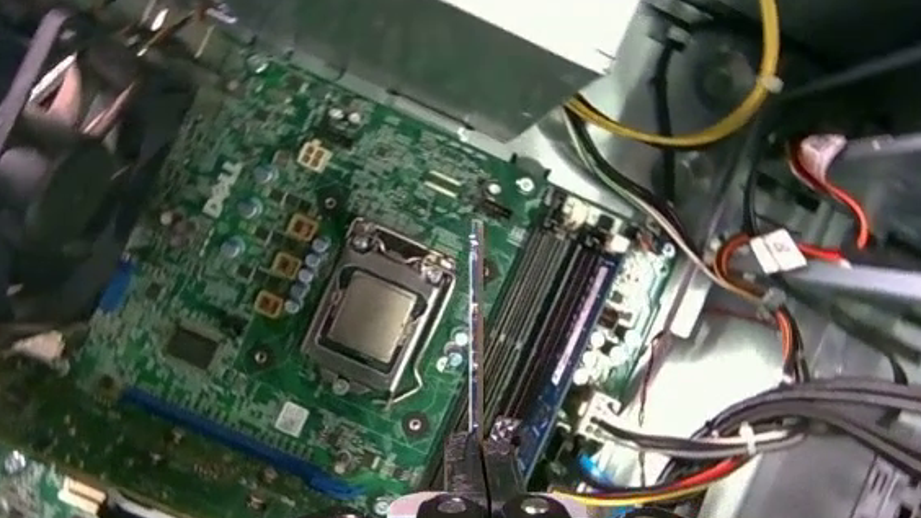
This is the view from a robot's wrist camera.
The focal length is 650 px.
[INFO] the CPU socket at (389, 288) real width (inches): 1.9
